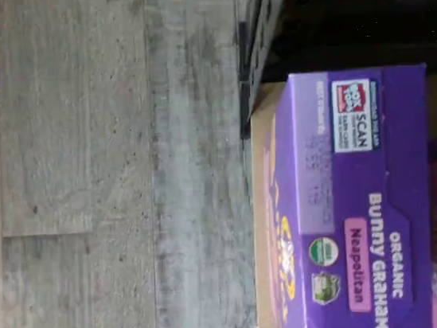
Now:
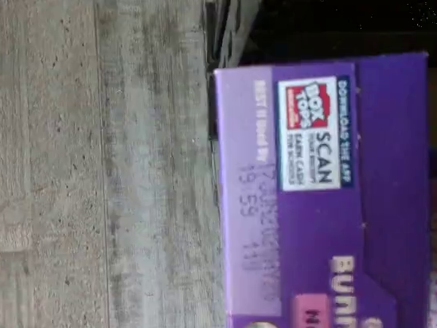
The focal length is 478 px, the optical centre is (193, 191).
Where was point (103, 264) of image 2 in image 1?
[150, 244]
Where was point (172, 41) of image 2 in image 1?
[209, 54]
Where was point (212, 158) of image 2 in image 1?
[243, 155]
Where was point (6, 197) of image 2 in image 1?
[71, 187]
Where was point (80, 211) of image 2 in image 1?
[132, 199]
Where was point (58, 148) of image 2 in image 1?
[114, 146]
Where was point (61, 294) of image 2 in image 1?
[116, 269]
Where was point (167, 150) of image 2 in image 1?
[205, 148]
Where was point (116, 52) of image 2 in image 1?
[162, 66]
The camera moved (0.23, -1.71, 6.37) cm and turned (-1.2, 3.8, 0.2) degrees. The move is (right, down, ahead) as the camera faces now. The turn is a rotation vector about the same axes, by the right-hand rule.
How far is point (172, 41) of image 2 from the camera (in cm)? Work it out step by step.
Same point in image 1: (209, 54)
Lens distortion: small
Corrected for the turn = (209, 54) rotated by (1.2, -3.8, -0.2) degrees = (177, 43)
Shift in x = 177 - 172 = 5 px, too small to triangulate
Depth ~ 38.3 cm
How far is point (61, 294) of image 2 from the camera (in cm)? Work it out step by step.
Same point in image 1: (116, 269)
Lens distortion: small
Corrected for the turn = (116, 269) rotated by (1.2, -3.8, -0.2) degrees = (84, 260)
Shift in y = 260 - 294 = -34 px
Pixels from centre = 260 - 191 = 69 px
Depth = (focal length * move down - pixels from centre * move ahead) / shift = (478 * (-1.71) - 69 * 6.37) / (-34) = (-817.38 - 439.53) / (-34) = -1256.91 / (-34) = 37.0 cm
